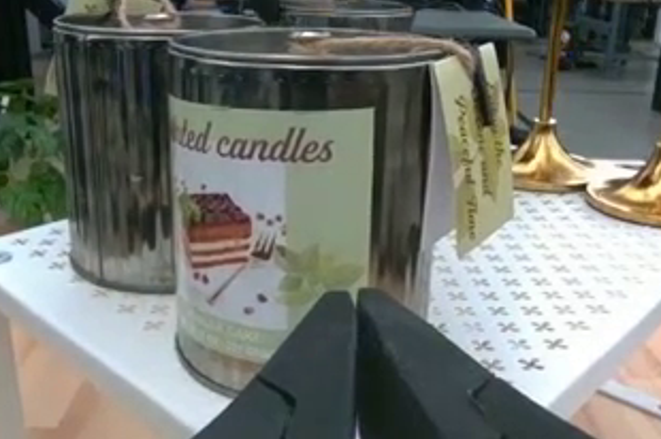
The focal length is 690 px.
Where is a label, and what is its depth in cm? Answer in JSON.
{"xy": [269, 165], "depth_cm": 15.8}
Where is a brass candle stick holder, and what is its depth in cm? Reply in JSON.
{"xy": [659, 197], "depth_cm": 31.7}
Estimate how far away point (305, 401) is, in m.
0.069
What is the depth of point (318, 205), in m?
0.159
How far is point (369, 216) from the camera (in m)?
0.163
